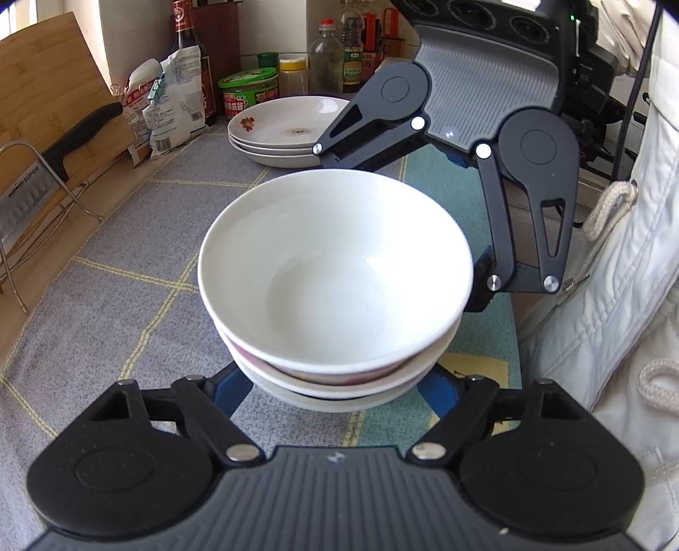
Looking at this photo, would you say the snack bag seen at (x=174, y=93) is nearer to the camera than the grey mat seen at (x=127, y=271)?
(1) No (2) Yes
(1) No
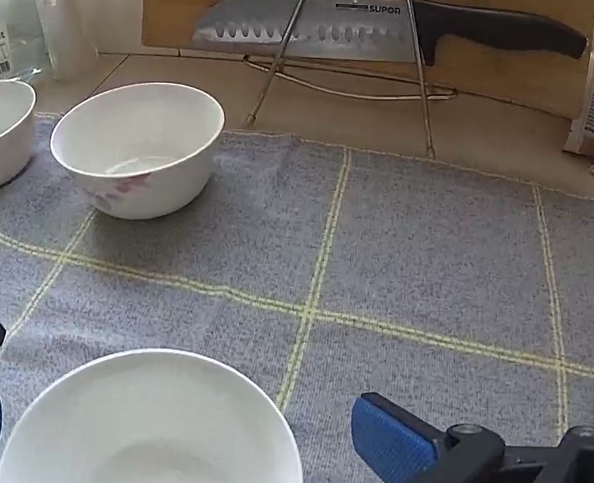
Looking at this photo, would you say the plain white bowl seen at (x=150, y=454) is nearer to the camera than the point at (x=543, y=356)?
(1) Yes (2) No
(1) Yes
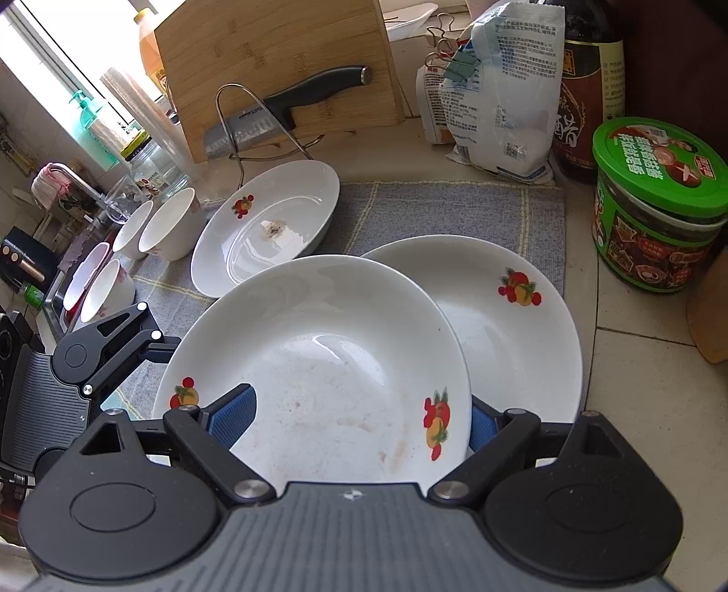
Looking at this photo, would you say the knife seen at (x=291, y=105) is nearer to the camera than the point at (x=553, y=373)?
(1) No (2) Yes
(1) No
